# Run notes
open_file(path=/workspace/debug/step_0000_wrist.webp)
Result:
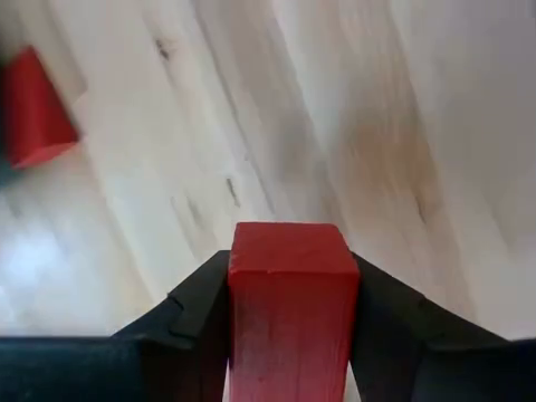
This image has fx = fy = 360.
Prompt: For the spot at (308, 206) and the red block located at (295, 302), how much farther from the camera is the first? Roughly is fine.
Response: 89 mm

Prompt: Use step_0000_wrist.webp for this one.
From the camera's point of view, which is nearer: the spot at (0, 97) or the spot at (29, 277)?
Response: the spot at (0, 97)

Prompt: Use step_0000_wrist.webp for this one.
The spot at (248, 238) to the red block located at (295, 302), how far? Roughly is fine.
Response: 21 mm

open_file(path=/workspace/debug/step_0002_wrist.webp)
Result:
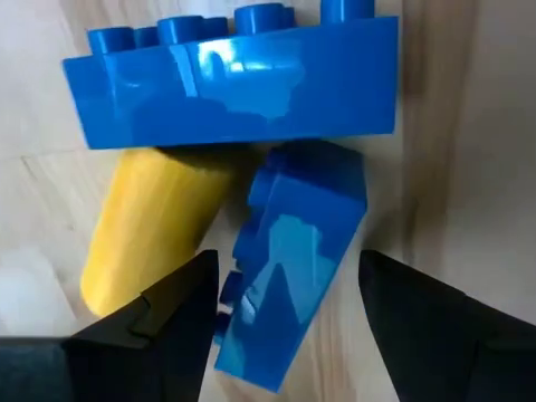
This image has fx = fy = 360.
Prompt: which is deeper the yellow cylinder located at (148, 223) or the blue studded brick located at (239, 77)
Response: the yellow cylinder

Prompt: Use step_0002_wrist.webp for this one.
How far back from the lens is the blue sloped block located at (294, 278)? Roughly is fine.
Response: 83 mm

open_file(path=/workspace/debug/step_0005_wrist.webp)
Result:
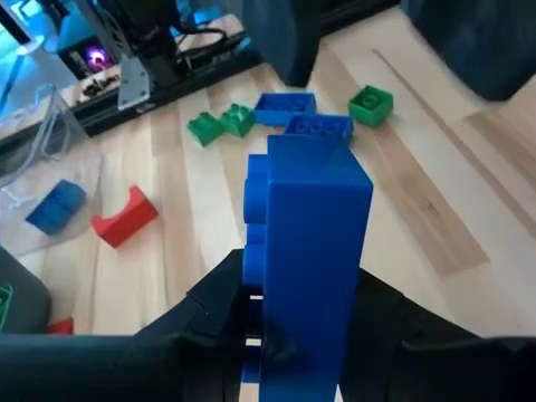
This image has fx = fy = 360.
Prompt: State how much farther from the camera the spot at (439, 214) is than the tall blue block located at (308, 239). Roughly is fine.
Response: 232 mm

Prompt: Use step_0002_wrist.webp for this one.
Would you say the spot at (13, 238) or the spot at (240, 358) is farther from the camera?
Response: the spot at (13, 238)

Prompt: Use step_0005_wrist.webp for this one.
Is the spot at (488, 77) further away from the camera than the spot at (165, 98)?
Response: no

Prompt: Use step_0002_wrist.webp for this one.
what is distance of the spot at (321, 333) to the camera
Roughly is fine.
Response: 126 mm

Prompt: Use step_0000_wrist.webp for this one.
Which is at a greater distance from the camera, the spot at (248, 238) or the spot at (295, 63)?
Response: the spot at (295, 63)

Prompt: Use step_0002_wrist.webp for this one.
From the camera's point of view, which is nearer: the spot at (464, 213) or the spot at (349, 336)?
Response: the spot at (464, 213)

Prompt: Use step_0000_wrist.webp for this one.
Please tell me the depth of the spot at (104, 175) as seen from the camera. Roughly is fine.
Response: 200 mm

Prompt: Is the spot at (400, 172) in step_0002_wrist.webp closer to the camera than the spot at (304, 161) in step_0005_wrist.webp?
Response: no

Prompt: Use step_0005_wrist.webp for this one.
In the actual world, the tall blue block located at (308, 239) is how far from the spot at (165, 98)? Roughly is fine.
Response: 503 mm

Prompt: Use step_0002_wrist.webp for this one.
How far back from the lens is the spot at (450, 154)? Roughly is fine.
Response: 92 mm

